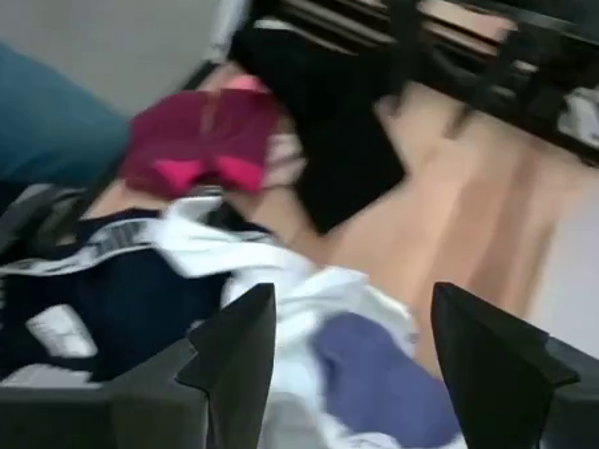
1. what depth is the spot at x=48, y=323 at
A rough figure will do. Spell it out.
three hundred forty-eight millimetres
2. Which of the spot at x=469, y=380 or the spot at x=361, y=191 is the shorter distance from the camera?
the spot at x=469, y=380
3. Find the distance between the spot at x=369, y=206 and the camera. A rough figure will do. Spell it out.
four hundred fifty-two millimetres
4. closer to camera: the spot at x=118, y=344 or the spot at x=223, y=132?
the spot at x=118, y=344
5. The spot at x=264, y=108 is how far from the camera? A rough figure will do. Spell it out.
four hundred eighty-three millimetres
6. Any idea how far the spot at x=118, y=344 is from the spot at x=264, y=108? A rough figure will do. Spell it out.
two hundred eighty-five millimetres
